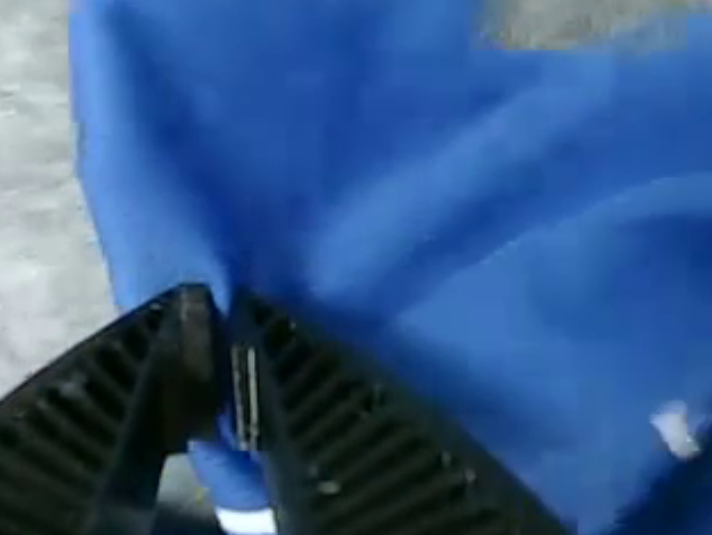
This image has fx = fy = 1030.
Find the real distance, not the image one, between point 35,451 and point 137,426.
0.5 inches
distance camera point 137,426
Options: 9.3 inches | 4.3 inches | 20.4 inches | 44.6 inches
4.3 inches
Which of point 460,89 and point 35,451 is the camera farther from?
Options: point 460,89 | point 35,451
point 460,89
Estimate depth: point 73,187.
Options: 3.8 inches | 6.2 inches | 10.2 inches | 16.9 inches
6.2 inches
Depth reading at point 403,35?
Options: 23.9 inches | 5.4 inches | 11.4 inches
5.4 inches
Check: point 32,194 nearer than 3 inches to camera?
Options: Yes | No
No
